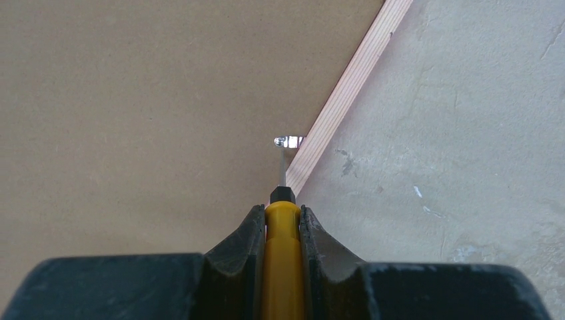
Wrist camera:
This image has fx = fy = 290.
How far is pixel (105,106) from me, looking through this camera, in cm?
19.9 centimetres
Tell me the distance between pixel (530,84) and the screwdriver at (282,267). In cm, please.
21.0 centimetres
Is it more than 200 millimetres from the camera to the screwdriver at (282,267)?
nope
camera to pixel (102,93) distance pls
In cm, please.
19.9 centimetres
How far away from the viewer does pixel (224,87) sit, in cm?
19.6 centimetres
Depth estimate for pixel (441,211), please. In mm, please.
204 millimetres
